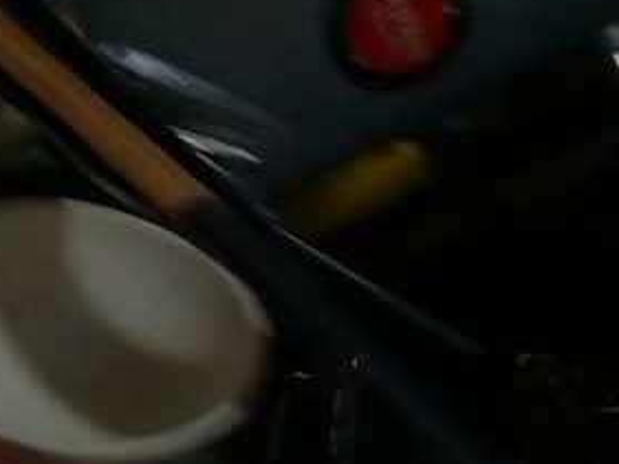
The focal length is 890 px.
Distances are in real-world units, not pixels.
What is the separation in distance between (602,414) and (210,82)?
24.7 cm

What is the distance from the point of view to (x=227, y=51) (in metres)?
0.313

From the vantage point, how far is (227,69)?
313mm

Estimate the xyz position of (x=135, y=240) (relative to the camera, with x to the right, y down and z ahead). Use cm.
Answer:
(-4.0, 0.3, 20.4)

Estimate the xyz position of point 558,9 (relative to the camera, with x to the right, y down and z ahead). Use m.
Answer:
(0.094, -0.084, 0.330)

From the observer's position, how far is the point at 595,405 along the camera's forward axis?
0.086m

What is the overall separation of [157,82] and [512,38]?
0.450ft

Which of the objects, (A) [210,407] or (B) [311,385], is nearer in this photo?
(B) [311,385]

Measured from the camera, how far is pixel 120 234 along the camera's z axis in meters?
0.204

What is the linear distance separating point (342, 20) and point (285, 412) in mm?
242

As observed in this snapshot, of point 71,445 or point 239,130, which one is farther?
point 239,130

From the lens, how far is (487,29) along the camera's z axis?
324 mm

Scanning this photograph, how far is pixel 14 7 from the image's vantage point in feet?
0.642

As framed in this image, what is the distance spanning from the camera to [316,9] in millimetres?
311

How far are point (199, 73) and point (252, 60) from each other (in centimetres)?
1.9

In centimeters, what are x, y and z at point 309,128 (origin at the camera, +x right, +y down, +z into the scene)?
(0.0, -3.8, 32.9)

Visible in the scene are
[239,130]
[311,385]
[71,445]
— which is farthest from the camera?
[239,130]

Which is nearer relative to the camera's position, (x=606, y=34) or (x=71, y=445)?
(x=71, y=445)

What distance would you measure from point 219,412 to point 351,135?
0.590ft

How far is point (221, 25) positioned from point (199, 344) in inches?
6.00

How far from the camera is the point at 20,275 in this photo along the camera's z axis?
195mm

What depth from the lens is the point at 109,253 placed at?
201 mm

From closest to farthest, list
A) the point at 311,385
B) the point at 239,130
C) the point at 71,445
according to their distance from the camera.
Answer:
the point at 311,385, the point at 71,445, the point at 239,130
